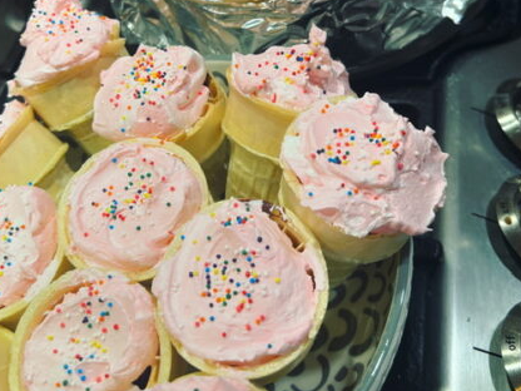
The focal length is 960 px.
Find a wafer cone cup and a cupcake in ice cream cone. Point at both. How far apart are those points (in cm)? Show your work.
Wafer cone cup: pixel (318, 316), depth ≈ 30.1 cm
Cupcake in ice cream cone: pixel (361, 178), depth ≈ 30.8 cm
Offset across the image ≈ 4.5 cm
Depth offset = 30.8 − 30.1 = 0.7 cm
Total distance = √(offset across the image² + depth offset²) = √(4.5² + 0.7²) = 4.6 cm
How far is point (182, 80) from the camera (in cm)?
35.7
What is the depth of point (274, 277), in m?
0.306
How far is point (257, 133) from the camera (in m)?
0.354
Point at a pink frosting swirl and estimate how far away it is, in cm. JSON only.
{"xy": [238, 287], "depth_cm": 30.5}
